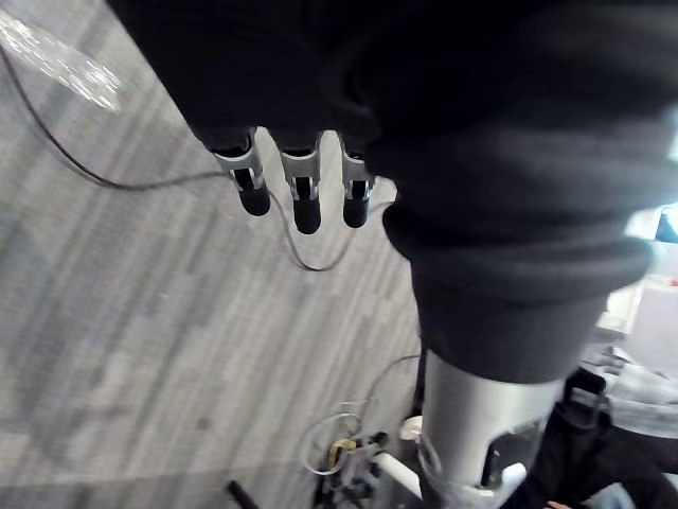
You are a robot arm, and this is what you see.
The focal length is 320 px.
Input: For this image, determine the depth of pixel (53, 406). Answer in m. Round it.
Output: 0.58 meters
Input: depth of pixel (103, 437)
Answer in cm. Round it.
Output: 64 centimeters
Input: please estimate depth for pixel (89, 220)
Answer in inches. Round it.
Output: 22 inches
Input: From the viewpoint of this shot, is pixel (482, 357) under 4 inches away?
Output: yep
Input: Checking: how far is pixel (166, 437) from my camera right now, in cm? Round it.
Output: 74 centimeters
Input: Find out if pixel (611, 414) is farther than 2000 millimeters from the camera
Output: nope
